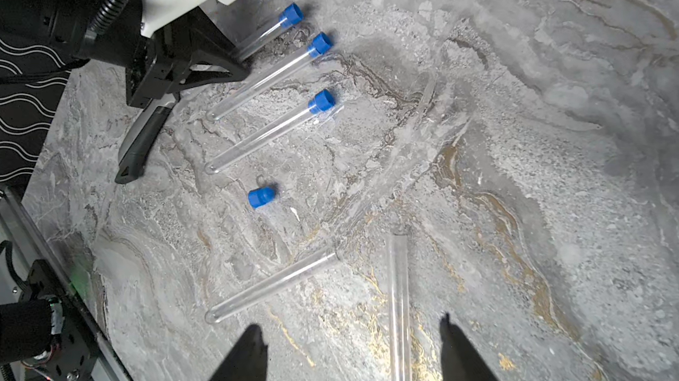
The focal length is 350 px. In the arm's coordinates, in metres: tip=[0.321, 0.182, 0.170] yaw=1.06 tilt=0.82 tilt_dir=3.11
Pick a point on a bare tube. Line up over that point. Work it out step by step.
Bare tube: at (400, 328)
Going straight down, the gripper lands at: (465, 286)
Offset right in the picture ≈ -0.045 m
Offset up in the picture ≈ -0.029 m
Picture right, in the arm's axes = (cos(yaw), sin(yaw)) = (cos(1.06), sin(1.06)) = (0.489, 0.872)
Picture up, in the arm's axes = (-sin(yaw), cos(yaw)) = (-0.872, 0.489)
Move = offset right × picture right + offset up × picture up = -0.045 × (0.489, 0.872) + (-0.029) × (-0.872, 0.489) = (0.003, -0.053) m
Goal = tip + move = (0.321, 0.182) + (0.003, -0.053) = (0.324, 0.129) m
Distance to move = √(0.003² + (-0.053)²) = 0.053 m
Lined up before moving (within 0.02 m)? 0.053 ≥ 0.02, so no
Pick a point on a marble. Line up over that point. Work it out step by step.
Marble: at (631, 112)
Going straight down, the gripper lands at: (465, 286)
Offset right in the picture ≈ 0.104 m
Offset up in the picture ≈ 0.097 m
Picture right, in the arm's axes = (cos(yaw), sin(yaw)) = (cos(1.06), sin(1.06)) = (0.489, 0.872)
Picture up, in the arm's axes = (-sin(yaw), cos(yaw)) = (-0.872, 0.489)
Move = offset right × picture right + offset up × picture up = 0.104 × (0.489, 0.872) + 0.097 × (-0.872, 0.489) = (-0.034, 0.138) m
Goal = tip + move = (0.321, 0.182) + (-0.034, 0.138) = (0.287, 0.320) m
Distance to move = √((-0.034)² + 0.138²) = 0.142 m
Lined up before moving (within 0.02 m)? 0.142 ≥ 0.02, so no
